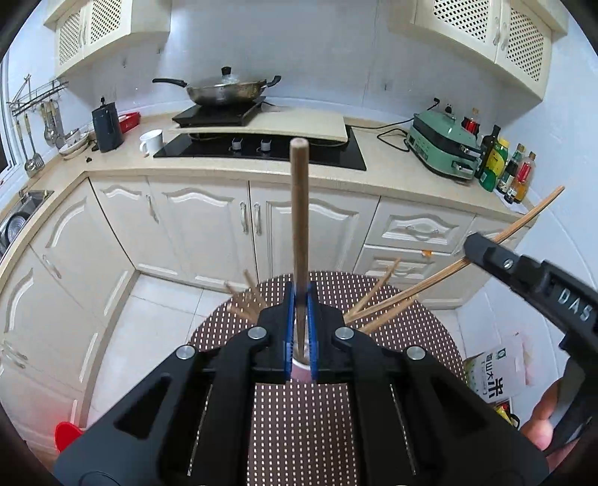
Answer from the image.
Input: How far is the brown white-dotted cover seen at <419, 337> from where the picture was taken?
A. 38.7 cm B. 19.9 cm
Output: A. 38.7 cm
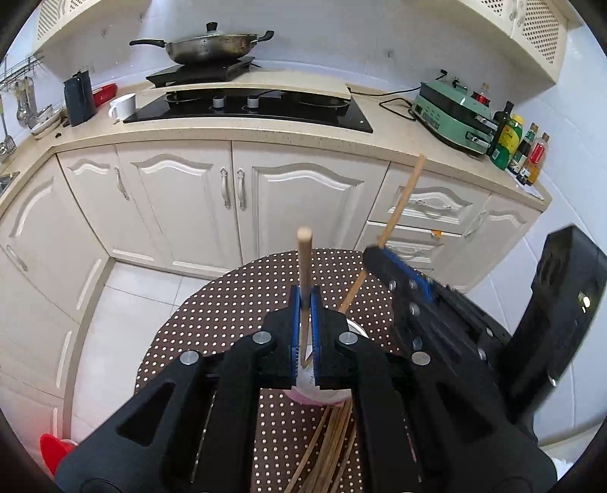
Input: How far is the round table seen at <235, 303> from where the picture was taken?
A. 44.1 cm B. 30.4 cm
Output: B. 30.4 cm
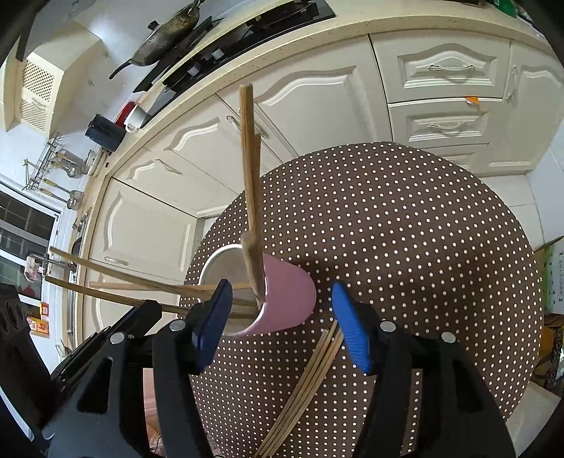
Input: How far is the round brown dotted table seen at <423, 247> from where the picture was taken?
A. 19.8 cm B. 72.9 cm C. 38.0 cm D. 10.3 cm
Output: A. 19.8 cm
